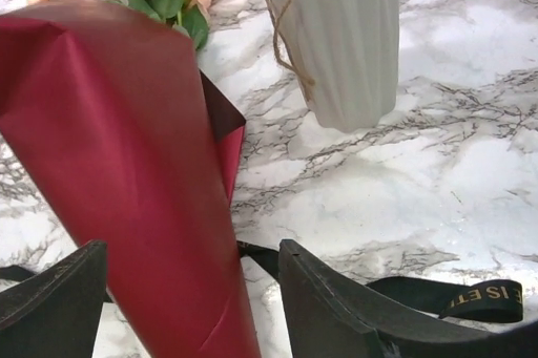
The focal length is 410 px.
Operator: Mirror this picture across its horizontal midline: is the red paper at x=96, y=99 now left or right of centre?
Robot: Left.
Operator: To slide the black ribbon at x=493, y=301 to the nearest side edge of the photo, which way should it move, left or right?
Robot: Right.
